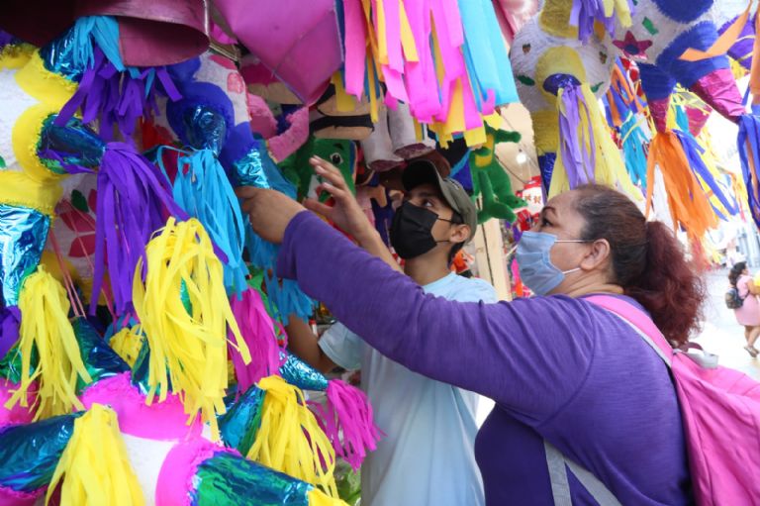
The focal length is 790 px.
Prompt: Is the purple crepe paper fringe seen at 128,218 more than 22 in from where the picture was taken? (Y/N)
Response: Y.

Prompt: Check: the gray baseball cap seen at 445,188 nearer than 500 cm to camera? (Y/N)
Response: Y.

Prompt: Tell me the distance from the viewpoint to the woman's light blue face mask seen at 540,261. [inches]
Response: Approximately 63.1 in.

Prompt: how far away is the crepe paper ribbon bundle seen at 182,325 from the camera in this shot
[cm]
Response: Approximately 109.6 cm.

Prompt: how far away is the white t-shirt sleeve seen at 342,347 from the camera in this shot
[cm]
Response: Approximately 190.0 cm.

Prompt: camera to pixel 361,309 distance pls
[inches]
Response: Approximately 50.5 in.

